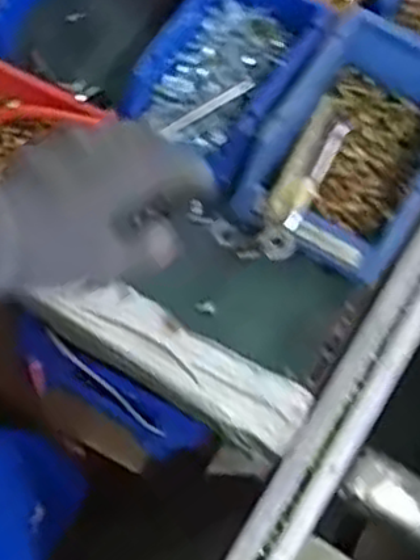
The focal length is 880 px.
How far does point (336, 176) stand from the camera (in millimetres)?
699

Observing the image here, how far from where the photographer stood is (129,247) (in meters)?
0.495

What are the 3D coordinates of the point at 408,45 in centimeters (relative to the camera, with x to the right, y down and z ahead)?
(15.5, -18.4, 70.6)

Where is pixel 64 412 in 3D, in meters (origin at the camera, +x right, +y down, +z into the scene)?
(-0.163, 0.148, 0.979)

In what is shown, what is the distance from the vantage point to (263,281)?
2.297 feet

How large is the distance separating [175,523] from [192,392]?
22.35 inches

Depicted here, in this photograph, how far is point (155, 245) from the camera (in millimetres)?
504

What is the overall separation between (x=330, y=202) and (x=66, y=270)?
0.282m

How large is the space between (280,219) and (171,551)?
62.1 cm

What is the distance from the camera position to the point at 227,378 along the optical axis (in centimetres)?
64.5

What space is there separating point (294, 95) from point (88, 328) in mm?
230

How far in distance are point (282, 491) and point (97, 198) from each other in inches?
11.27

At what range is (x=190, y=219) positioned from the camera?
27.36 inches

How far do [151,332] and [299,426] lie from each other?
131 mm

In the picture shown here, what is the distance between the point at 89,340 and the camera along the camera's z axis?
641 millimetres

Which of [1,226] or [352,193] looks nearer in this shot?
[1,226]

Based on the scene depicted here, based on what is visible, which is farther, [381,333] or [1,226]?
[381,333]

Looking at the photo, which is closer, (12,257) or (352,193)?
(12,257)

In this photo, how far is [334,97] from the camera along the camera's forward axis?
0.716 meters

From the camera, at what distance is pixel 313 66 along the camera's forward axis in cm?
67.1

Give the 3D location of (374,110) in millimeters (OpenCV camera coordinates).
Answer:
(132, -136, 722)
